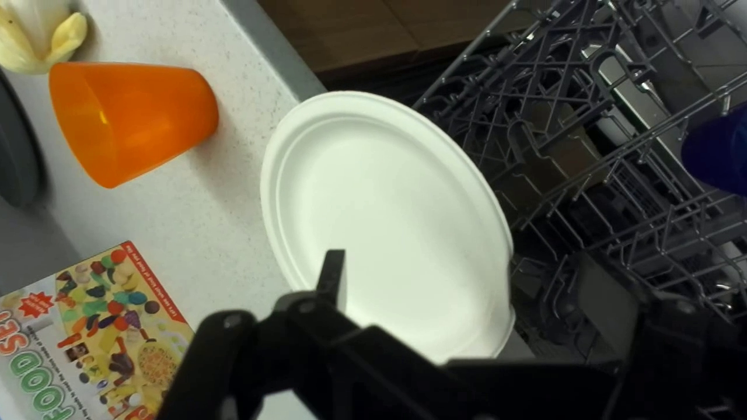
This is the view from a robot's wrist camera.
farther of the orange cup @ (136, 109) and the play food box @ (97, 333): The play food box
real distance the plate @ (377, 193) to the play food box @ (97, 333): 396 mm
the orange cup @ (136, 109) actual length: 98 mm
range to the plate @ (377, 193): 242 mm
